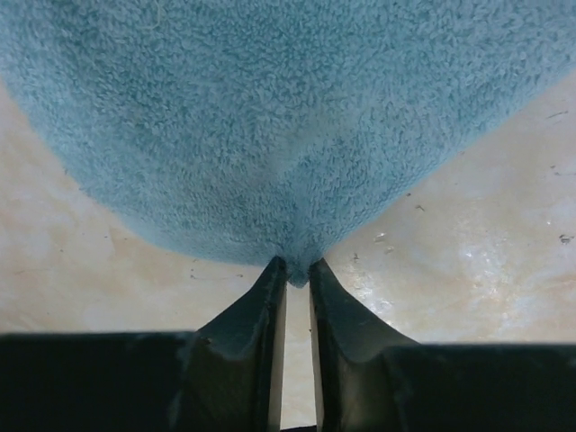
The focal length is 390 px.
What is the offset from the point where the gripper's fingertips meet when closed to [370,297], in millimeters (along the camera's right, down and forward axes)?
(30, 14, 10)

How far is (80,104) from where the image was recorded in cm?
11.7

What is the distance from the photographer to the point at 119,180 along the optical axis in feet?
0.439

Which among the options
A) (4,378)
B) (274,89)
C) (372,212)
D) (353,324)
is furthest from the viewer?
(372,212)

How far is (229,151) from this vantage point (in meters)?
0.123

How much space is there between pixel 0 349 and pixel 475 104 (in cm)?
11.2

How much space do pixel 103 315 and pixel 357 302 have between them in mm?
147

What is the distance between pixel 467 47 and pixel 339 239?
0.072 m

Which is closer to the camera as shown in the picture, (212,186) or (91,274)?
(212,186)

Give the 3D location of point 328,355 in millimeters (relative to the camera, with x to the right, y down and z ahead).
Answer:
(8, 28, 79)

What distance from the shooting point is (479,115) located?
0.348 feet

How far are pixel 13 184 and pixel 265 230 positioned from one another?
100mm

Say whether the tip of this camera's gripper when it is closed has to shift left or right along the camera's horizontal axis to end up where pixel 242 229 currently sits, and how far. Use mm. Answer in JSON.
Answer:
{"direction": "left", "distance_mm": 20}

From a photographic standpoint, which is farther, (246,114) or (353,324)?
(246,114)

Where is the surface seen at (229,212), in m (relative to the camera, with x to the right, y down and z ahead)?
(-0.020, -0.001, 0.137)

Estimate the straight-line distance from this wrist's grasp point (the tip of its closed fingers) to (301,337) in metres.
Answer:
0.048

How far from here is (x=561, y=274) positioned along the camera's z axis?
13.8 cm

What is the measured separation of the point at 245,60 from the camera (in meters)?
0.105

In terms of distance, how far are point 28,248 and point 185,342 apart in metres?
0.173

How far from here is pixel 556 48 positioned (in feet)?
0.304

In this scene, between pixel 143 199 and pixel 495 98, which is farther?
pixel 143 199

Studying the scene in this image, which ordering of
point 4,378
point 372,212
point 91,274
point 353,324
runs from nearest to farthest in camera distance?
1. point 4,378
2. point 353,324
3. point 372,212
4. point 91,274

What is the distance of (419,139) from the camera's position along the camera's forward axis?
0.112m

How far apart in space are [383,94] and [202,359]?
0.295 ft

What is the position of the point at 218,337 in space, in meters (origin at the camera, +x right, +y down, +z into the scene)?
(-0.013, 0.023, 0.075)

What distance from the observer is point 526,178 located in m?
0.118

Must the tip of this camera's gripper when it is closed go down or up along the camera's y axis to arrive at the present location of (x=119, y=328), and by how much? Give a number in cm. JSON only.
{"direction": "down", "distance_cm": 3.7}
